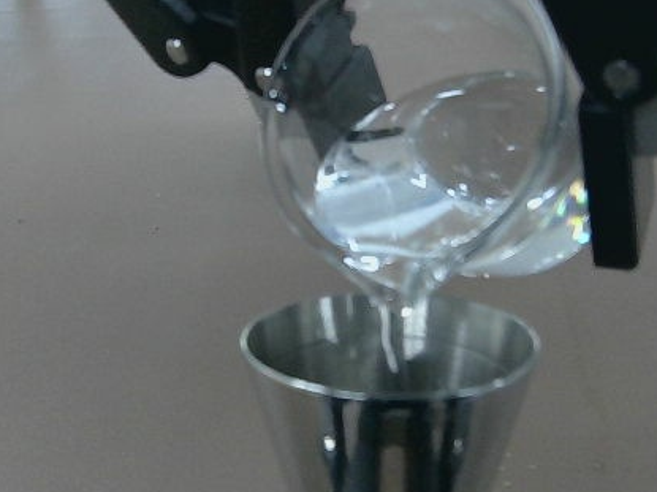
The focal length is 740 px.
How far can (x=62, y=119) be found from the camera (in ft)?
2.039

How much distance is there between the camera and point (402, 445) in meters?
0.101

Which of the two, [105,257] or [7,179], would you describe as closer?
[105,257]

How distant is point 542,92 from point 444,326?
0.044 meters

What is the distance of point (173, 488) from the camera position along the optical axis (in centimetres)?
30.7

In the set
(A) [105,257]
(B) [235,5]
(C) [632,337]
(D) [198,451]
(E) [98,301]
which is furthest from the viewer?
(A) [105,257]

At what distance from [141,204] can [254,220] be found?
8.3 centimetres

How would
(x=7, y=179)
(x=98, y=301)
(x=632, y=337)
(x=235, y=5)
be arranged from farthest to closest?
1. (x=7, y=179)
2. (x=98, y=301)
3. (x=632, y=337)
4. (x=235, y=5)

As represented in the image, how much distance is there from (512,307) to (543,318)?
17 mm

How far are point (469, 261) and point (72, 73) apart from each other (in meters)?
0.665

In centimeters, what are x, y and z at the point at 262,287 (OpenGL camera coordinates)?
(-3.7, -2.3, -41.4)

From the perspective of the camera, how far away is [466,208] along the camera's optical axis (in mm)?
129

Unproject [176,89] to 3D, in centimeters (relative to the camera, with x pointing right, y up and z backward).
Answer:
(-13.8, 14.2, -66.1)

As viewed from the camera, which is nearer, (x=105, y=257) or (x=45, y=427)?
(x=45, y=427)

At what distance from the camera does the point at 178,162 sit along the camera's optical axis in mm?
544

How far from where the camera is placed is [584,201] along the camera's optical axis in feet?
0.412

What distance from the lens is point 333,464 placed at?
0.106 metres

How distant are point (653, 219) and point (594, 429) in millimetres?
180

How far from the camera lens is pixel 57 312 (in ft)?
1.333

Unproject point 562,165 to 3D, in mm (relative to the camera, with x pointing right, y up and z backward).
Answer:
(40, 14, -125)

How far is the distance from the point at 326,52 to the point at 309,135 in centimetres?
1.6

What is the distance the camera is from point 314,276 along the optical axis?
421 millimetres

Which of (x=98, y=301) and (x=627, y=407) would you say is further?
(x=98, y=301)
